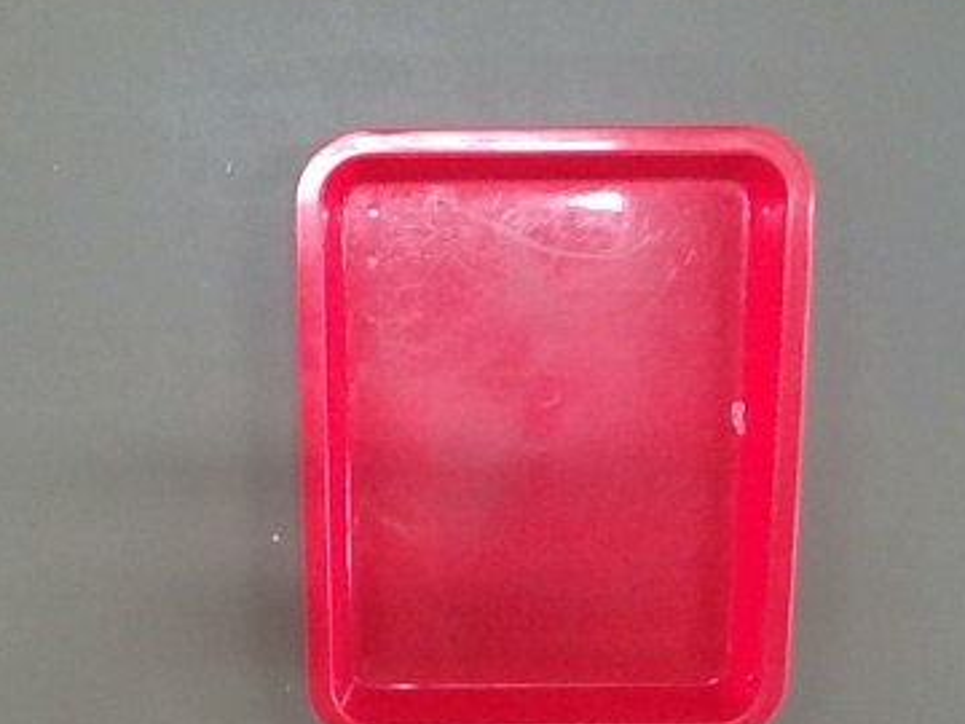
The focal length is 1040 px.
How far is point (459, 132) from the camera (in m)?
0.527
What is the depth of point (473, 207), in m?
0.555
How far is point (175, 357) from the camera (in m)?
0.573
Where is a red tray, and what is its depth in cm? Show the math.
Pixel: (550, 317)
Endpoints: (304, 437), (800, 437)
Span in the image = 800 - 304 = 496 px
Actual span: about 26.3 cm
Depth = focal length * actual span / span in the image = 1040 * 26.3 / 496 = 55.1 cm
